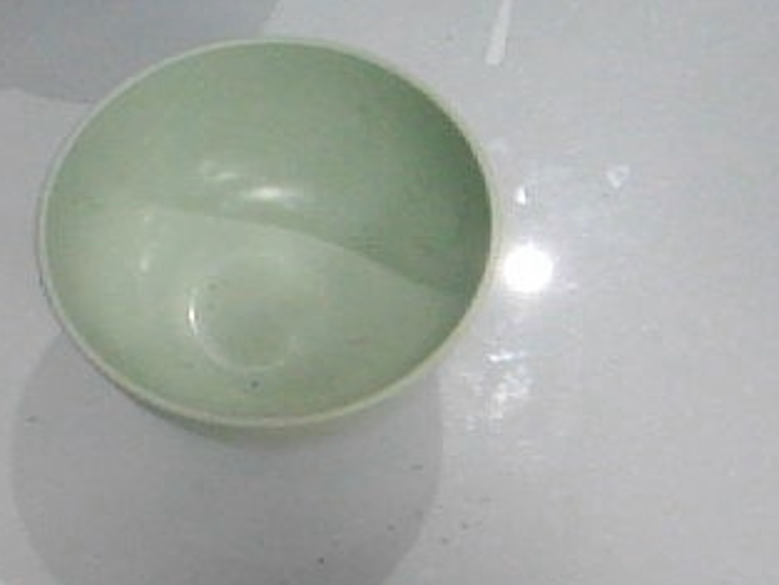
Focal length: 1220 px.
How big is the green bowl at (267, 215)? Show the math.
Actual span ≈ 13.0 cm
Edge pixels: (41, 234), (491, 234)
Span in the image = 491 - 41 = 450 px
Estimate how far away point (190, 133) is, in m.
0.395
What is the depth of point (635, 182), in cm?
43.3
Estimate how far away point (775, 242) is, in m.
0.422
